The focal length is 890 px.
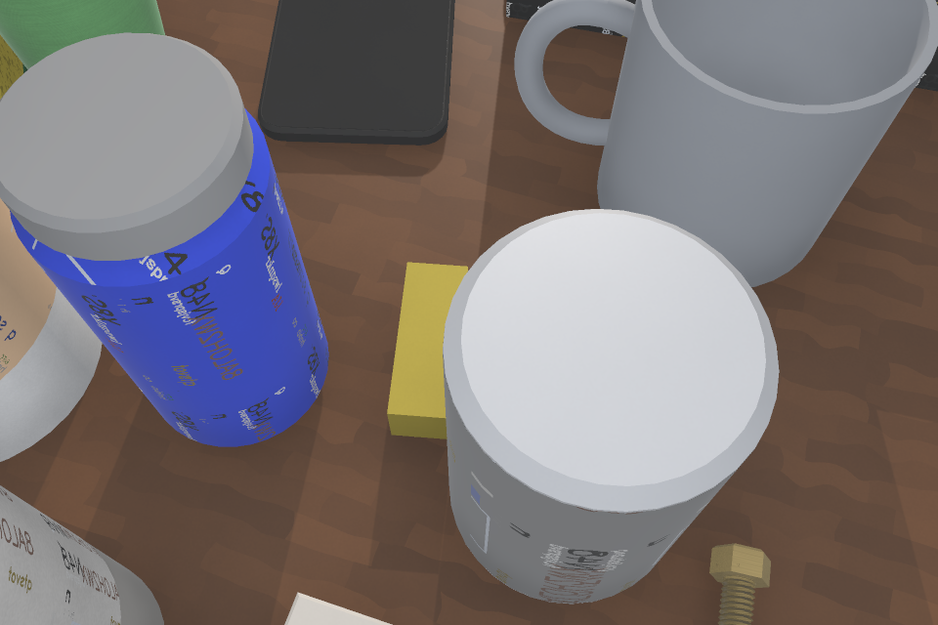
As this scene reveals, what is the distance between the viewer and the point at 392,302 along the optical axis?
1.058ft

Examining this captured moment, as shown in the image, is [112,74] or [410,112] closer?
[112,74]

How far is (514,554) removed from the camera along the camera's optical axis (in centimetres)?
23.4

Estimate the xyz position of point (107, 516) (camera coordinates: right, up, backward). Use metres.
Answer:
(-0.116, -0.065, -0.285)

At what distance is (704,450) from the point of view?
0.181 m

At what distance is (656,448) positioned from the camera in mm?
181

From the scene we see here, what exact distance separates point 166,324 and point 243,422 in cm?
6.7

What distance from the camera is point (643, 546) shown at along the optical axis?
0.211 meters

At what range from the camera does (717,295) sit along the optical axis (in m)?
0.198

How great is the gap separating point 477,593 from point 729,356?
0.412 ft

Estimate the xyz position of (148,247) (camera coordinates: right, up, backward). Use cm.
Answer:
(-6.9, 1.4, -19.0)

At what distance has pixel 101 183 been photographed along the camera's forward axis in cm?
18.6

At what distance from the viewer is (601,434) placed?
0.599 feet

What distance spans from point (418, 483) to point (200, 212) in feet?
0.435

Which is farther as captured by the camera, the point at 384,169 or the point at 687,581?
the point at 384,169

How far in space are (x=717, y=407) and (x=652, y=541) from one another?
0.042 meters

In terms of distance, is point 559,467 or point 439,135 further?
point 439,135
